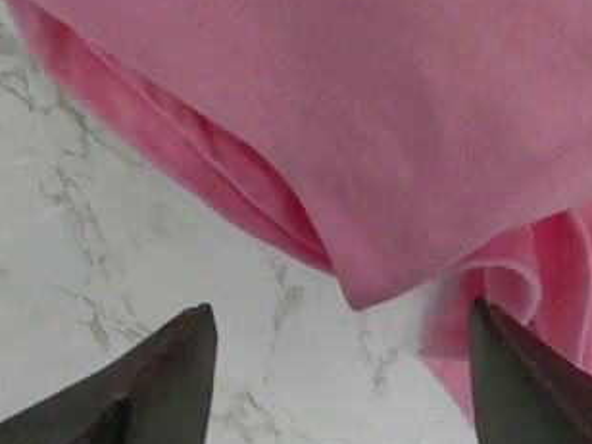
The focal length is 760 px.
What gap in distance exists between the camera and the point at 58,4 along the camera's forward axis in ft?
0.495

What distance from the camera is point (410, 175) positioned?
148mm

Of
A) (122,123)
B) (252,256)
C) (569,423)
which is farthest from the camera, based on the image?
(252,256)

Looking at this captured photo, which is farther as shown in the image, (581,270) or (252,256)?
(252,256)

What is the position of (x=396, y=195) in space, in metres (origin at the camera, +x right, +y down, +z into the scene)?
(0.020, -0.005, 0.149)

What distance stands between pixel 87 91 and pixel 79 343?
0.100 meters

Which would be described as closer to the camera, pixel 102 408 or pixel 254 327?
pixel 102 408

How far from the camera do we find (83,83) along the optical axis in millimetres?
182

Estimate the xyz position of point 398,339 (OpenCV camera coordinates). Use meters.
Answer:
(0.029, 0.033, 0.213)

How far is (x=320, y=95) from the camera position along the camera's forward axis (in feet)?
0.507

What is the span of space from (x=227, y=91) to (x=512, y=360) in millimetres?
83

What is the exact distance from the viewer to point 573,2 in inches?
5.18

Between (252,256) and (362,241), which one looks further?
(252,256)

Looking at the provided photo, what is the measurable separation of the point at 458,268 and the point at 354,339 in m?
0.073

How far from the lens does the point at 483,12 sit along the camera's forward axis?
13.7 centimetres

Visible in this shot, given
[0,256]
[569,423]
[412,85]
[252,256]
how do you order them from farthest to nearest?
[0,256]
[252,256]
[412,85]
[569,423]

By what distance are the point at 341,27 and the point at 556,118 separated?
0.045 meters

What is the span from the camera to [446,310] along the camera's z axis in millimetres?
201

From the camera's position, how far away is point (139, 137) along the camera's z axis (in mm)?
186

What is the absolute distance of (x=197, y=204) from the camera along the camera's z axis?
220 mm

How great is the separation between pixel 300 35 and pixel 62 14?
0.047m

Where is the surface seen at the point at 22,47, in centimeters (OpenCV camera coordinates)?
(-7.8, -5.0, 22.2)
